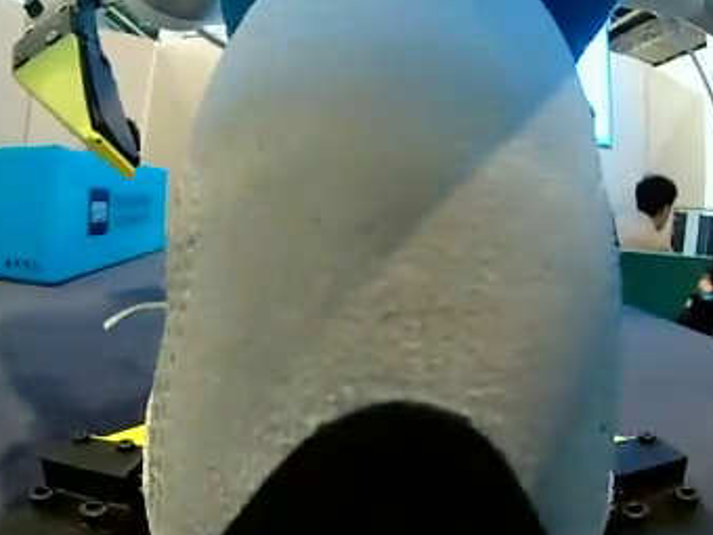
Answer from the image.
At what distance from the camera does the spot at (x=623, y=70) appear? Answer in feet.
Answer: Close to 6.6 ft.
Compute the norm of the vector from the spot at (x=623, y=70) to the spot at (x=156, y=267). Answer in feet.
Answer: The distance is about 8.4 ft.
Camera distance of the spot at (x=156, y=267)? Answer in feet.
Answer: 1.8 ft.
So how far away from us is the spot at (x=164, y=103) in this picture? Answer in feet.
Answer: That's 7.8 ft.
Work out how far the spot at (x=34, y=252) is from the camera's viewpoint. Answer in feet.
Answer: I'd say 1.2 ft.
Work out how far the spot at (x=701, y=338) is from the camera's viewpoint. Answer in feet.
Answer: Close to 1.1 ft.
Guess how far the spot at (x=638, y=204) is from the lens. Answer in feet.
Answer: Estimated at 6.2 ft.
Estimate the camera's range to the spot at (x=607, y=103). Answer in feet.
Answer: It's 4.9 ft away.
